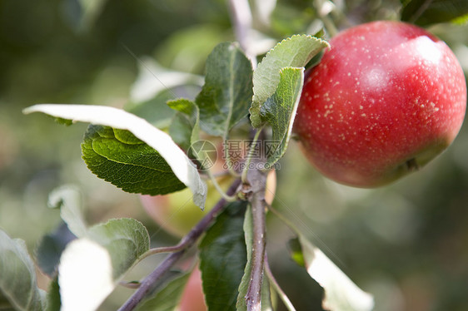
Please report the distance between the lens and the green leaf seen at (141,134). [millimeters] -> 242
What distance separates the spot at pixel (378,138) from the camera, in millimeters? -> 287
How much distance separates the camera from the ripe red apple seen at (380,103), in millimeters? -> 282
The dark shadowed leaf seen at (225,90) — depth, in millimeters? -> 312
